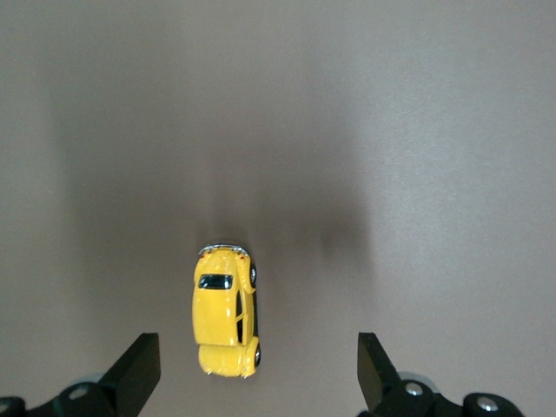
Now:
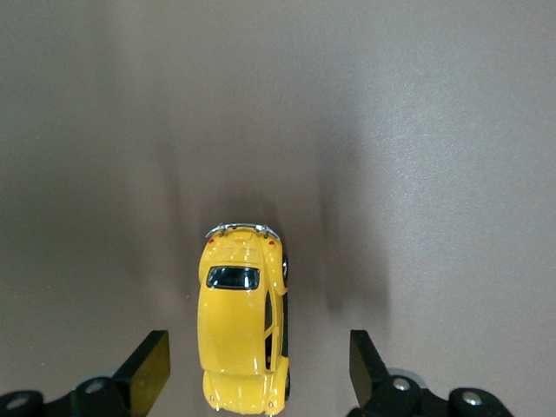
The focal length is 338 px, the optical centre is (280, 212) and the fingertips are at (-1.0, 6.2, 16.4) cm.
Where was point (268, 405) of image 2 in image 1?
[242, 369]
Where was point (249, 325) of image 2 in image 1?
[226, 314]
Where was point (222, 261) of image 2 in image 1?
[209, 270]
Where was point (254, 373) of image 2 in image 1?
[230, 346]
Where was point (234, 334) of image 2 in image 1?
[216, 320]
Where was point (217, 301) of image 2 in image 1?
[205, 298]
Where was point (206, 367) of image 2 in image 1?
[199, 343]
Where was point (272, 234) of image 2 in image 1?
[243, 252]
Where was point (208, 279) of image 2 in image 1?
[199, 282]
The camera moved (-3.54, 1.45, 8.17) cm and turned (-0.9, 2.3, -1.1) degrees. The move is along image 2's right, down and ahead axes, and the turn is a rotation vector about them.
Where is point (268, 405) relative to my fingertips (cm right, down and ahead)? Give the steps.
Same point in image 1: (242, 369)
Lens distortion: small
With the camera's turn undone = (242, 369) rotated by (0.9, -2.3, 1.1) degrees = (226, 363)
Parallax in x = 226 - 268 = -42 px
Pixels from centre = 226 - 280 = -54 px
Depth = (focal length * move right - pixels from centre * move ahead) / parallax = (338 * (-3.54) - (-54) * 8.17) / (-42) = (-1196.52 - (-441.18)) / (-42) = -755.34 / (-42) = 18.0 cm
Right of the camera = (x - centre x) * depth / focal length = (268 - 280) * 18.0 / 338 = -0.6 cm
Down from the camera = (y - centre y) * depth / focal length = (405 - 212) * 18.0 / 338 = 10.3 cm
From the fingertips = (right, down, depth) - fingertips = (-0.6, 10.3, 18.0) - (-1.0, 6.2, 16.4) = (0.4, 4.1, 1.6) cm
Is that point where the fingertips would close? no
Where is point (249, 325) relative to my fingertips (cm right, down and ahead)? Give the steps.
Same point in image 1: (226, 314)
Lens distortion: small
With the camera's turn undone = (226, 314) rotated by (0.9, -2.3, 1.1) degrees = (210, 308)
Parallax in x = 210 - 249 = -39 px
Pixels from centre = 210 - 280 = -70 px
Depth = (focal length * move right - pixels from centre * move ahead) / parallax = (338 * (-3.54) - (-70) * 8.17) / (-39) = (-1196.52 - (-571.9)) / (-39) = -624.62 / (-39) = 16.0 cm
Right of the camera = (x - centre x) * depth / focal length = (249 - 280) * 16.0 / 338 = -1.5 cm
Down from the camera = (y - centre y) * depth / focal length = (325 - 212) * 16.0 / 338 = 5.3 cm
From the fingertips = (right, down, depth) - fingertips = (-1.5, 5.3, 16.0) - (-1.0, 6.2, 16.4) = (-0.5, -0.9, -0.4) cm
Is that point where the fingertips would close? yes
